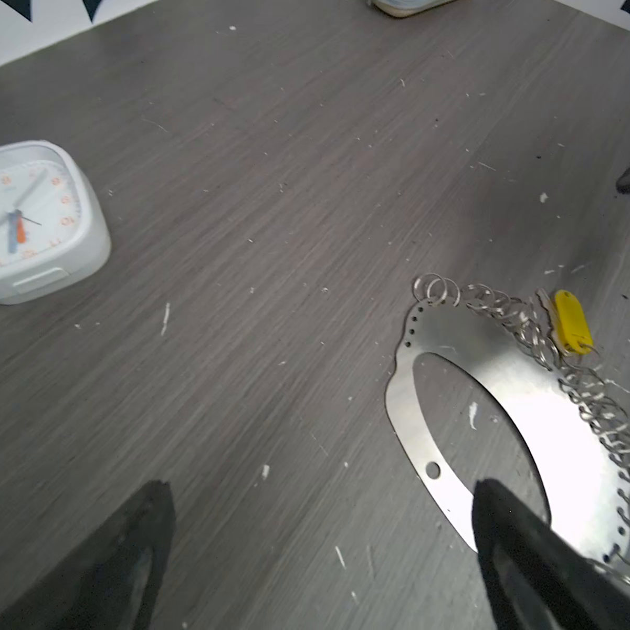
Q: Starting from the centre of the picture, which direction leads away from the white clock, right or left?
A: right
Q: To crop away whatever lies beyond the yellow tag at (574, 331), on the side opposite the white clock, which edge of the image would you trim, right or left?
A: right
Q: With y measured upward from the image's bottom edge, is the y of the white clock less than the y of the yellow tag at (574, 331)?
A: no
